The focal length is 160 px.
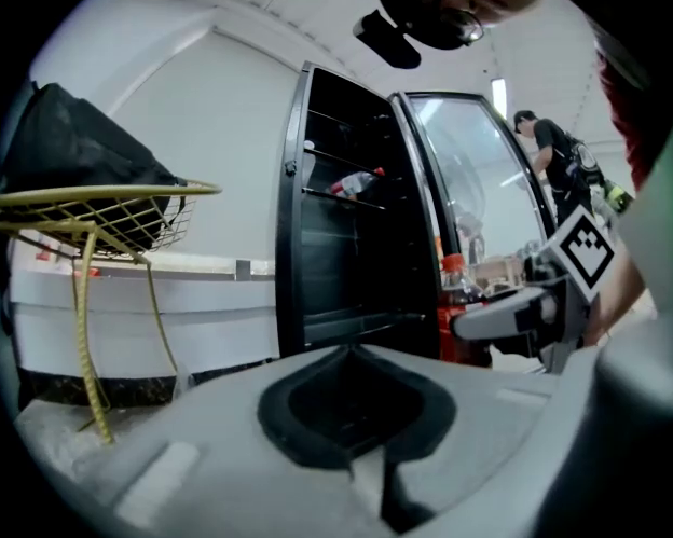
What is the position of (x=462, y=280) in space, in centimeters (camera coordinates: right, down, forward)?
(14.7, 1.5, 16.2)

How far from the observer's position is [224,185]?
702 millimetres

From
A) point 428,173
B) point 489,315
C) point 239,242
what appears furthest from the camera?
point 239,242

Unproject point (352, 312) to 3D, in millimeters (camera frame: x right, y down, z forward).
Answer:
(56, 157, 579)

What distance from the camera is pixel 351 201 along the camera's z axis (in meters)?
0.339

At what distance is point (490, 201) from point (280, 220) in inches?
21.86

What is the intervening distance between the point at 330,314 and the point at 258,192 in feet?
2.536

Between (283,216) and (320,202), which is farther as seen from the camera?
(320,202)

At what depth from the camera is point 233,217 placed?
0.729 metres

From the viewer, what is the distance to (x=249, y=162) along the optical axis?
795mm

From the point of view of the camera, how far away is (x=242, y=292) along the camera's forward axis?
546 millimetres

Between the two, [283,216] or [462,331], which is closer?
[462,331]

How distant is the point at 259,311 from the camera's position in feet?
1.944

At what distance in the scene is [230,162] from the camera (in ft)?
2.356

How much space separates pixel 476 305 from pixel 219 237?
0.909 metres

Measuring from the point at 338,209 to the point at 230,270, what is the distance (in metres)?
0.581

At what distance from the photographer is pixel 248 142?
2.589 ft

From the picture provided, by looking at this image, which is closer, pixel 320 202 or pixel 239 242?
pixel 320 202

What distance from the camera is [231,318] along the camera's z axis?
0.524m

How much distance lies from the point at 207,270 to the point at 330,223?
60.2 centimetres

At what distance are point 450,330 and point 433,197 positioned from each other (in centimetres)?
35.2

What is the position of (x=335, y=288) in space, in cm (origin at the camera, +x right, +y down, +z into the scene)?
(-0.2, 7.1, 59.4)

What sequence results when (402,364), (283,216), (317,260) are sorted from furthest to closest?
(317,260)
(283,216)
(402,364)
